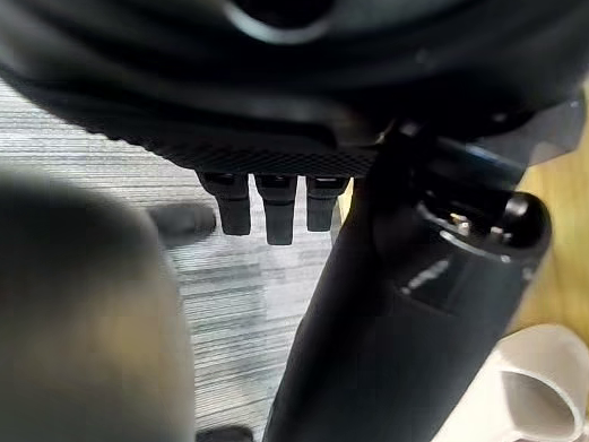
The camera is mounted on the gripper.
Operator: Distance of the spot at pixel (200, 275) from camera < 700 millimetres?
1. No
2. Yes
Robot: 2. Yes
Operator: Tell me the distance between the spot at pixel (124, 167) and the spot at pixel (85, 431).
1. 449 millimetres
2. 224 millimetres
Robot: 1. 449 millimetres
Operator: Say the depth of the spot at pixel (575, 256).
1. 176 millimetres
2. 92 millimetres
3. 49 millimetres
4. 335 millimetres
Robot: 4. 335 millimetres
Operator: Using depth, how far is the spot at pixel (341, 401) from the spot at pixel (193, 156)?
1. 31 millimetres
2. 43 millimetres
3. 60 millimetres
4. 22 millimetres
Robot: 3. 60 millimetres
